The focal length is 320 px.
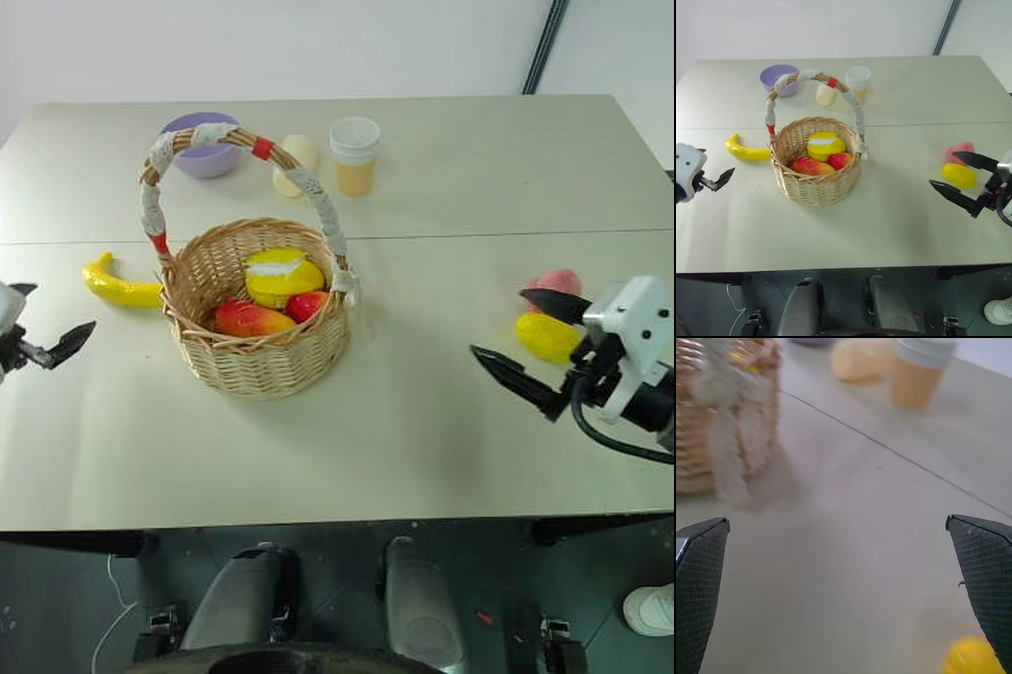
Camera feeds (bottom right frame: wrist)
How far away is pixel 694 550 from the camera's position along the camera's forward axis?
0.232 ft

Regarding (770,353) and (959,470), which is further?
(959,470)

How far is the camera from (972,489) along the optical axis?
33.8cm

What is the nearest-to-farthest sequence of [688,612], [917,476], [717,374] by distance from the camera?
[688,612], [717,374], [917,476]

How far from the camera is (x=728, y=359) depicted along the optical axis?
0.181m

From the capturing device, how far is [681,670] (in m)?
0.062

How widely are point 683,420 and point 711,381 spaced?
0.035 m

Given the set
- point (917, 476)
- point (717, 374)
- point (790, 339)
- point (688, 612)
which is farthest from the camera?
point (790, 339)

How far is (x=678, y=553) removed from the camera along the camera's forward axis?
6.6cm

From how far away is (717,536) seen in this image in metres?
0.087

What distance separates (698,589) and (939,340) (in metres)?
0.411

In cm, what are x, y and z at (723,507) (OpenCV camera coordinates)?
(-9.6, 0.1, 24.6)

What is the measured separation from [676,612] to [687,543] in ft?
0.053

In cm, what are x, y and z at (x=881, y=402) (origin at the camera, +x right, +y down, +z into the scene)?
(4.9, -13.9, 44.0)

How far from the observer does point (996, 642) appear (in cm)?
8.0

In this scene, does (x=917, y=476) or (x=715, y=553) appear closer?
(x=715, y=553)

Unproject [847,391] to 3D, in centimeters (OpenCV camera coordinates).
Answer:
(0.4, -15.7, 44.4)

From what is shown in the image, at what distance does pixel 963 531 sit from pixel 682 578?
7.7 cm

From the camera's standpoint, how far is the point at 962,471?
0.359 meters

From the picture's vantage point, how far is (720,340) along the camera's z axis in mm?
173

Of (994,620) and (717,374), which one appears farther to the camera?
(717,374)

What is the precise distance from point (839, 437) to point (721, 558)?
282 mm
